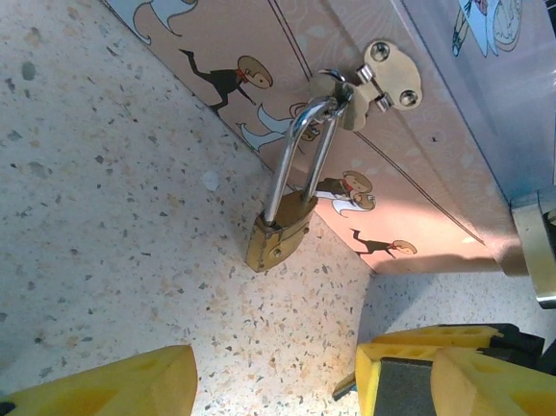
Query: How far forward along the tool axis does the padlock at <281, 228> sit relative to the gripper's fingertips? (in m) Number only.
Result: 0.053
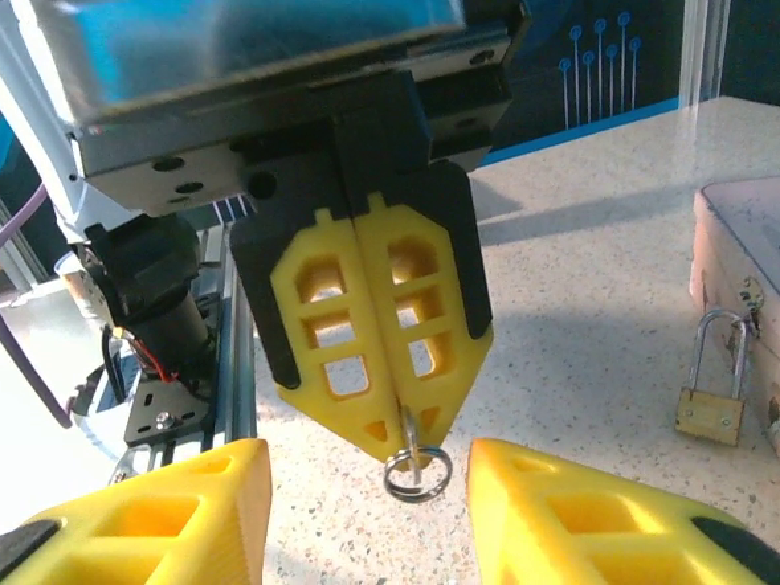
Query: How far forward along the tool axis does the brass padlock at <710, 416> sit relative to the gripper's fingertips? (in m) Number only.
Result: 0.152
